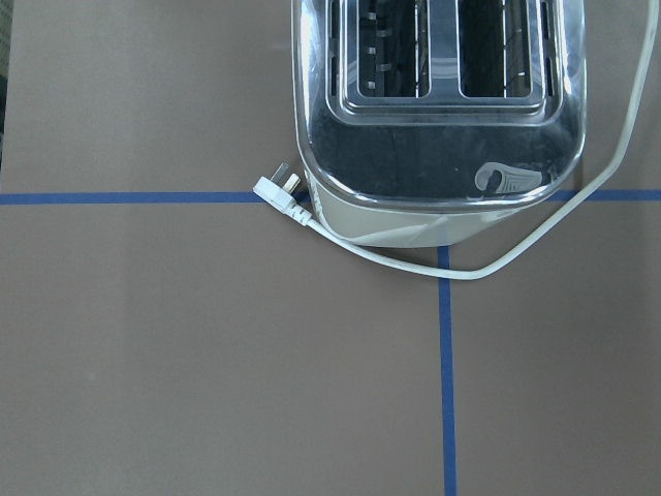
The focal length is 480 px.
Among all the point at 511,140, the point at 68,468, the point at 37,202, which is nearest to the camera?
the point at 511,140

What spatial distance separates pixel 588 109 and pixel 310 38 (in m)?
0.306

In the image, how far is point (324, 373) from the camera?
0.408 metres

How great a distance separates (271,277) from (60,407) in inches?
8.25

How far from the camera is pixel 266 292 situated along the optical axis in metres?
0.417

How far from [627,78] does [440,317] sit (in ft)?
0.919

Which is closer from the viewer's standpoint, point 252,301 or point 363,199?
point 363,199

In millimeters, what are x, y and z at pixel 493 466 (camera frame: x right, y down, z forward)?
(135, 180, 398)

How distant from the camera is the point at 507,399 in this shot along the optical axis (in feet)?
1.327

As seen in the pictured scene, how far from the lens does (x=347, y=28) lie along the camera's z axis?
25.2cm

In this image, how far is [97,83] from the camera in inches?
17.35

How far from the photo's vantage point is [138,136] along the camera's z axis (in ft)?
1.425

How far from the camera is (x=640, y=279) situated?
1.361ft

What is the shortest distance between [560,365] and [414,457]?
0.479 ft

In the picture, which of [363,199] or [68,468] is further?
[68,468]

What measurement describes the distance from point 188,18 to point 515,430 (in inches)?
18.48

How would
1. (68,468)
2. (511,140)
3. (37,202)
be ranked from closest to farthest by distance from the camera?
(511,140) < (68,468) < (37,202)

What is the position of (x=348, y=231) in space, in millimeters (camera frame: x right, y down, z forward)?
(13, -13, 357)

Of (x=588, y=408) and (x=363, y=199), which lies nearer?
(x=363, y=199)

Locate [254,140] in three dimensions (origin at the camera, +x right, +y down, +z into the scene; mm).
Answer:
(-69, -99, 433)

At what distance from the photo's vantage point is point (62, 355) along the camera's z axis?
0.412 metres

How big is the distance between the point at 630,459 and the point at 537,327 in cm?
13.1

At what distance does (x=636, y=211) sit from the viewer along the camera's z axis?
422mm
